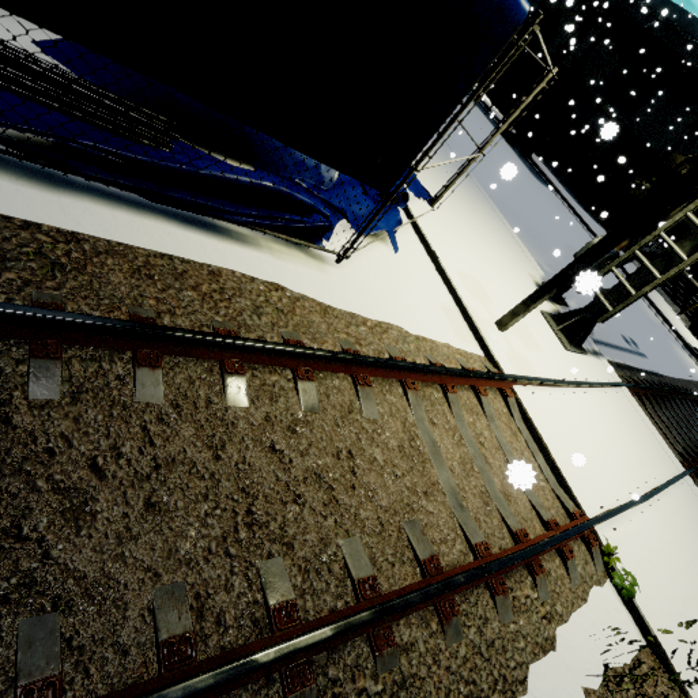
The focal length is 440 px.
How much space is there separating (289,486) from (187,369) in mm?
1147

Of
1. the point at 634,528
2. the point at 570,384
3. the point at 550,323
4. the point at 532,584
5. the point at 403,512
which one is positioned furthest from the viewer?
the point at 550,323

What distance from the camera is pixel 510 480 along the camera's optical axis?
1543mm

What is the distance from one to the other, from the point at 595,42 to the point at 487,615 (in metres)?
39.9

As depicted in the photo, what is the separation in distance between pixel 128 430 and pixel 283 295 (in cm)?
229

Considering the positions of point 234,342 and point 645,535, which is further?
point 645,535

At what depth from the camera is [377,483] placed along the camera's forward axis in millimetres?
3744

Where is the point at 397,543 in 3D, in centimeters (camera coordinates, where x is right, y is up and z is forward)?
(40, -157, 348)

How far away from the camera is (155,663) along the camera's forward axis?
212cm

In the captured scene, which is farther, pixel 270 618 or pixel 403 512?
pixel 403 512

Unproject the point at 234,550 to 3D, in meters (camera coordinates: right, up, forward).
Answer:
(-0.70, -1.25, 2.67)

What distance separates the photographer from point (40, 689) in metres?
1.80

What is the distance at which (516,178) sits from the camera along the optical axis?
826 inches

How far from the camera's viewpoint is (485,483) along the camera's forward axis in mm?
4723

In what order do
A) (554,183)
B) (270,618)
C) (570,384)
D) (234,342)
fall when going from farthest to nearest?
1. (554,183)
2. (570,384)
3. (234,342)
4. (270,618)

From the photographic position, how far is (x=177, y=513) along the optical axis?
2.61 meters

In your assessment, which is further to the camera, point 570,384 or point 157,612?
point 570,384

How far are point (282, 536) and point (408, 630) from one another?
3.78ft

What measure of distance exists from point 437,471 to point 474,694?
1.77 m

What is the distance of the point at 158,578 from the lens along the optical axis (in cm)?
235

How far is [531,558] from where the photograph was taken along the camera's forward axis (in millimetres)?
4293

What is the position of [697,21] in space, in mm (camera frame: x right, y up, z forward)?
(20597, 19347, 25831)

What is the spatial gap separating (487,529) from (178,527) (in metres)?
3.03
